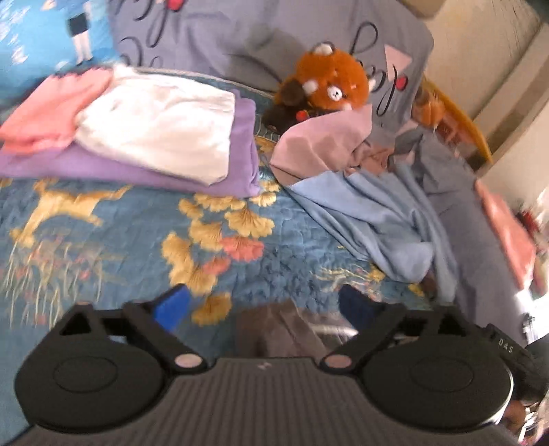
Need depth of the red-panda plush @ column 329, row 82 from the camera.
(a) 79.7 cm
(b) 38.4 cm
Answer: (b)
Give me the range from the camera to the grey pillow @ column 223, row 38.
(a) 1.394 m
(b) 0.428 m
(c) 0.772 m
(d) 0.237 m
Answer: (b)
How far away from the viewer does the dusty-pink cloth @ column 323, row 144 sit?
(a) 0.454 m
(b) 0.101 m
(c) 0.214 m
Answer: (a)
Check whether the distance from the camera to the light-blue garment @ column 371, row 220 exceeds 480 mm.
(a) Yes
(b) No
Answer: (b)
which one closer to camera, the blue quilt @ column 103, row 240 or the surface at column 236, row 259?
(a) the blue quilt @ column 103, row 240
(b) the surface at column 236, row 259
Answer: (a)
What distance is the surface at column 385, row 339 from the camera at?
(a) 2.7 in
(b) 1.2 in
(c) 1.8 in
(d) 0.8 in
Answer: (a)
